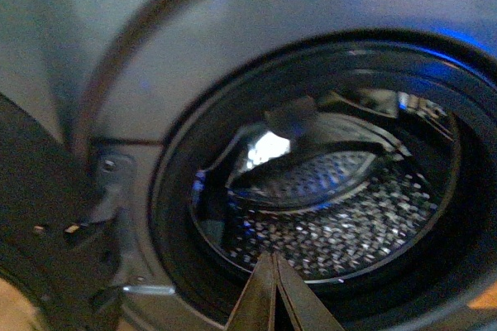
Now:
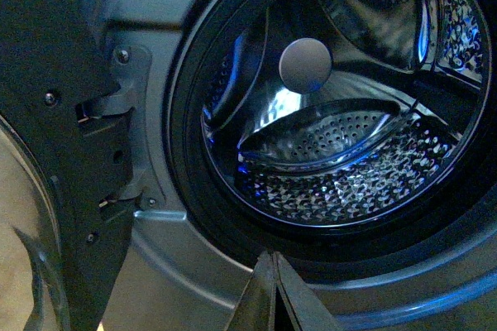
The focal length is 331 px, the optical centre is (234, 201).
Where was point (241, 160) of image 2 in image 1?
[231, 196]
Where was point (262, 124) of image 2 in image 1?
[251, 165]
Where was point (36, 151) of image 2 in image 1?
[29, 282]
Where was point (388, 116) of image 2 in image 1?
[373, 155]
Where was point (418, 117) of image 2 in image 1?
[402, 158]
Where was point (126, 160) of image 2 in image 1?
[114, 255]
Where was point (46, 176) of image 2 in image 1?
[37, 297]
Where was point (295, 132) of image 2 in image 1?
[283, 171]
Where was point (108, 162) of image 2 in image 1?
[97, 263]
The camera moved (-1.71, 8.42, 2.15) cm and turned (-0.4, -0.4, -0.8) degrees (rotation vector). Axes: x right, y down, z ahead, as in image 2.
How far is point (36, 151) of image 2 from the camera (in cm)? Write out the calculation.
Match in image 1: (29, 282)
Lens distortion: small
Without the rotation = (29, 282) rotated by (0.4, 0.4, 0.8) degrees = (31, 276)
Shift in y = 276 − 151 = 125 px
Pixels from centre = 276 − 201 = 75 px
Depth = (focal length × move down − pixels from centre × move ahead) / shift = (331 × 8.42 − 75 × 2.15) / 125 = (2787.02 − 161.25) / 125 = 2625.77 / 125 = 21.0 cm
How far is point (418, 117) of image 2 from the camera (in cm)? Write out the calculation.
Match in image 1: (402, 158)
Lens distortion: small
Without the rotation = (402, 158) rotated by (0.4, 0.4, 0.8) degrees = (406, 158)
Shift in y = 158 − 117 = 41 px
Pixels from centre = 158 − 201 = -43 px
Depth = (focal length × move down − pixels from centre × move ahead) / shift = (331 × 8.42 − (-43) × 2.15) / 41 = (2787.02 − (-92.45)) / 41 = 2879.47 / 41 = 70.2 cm
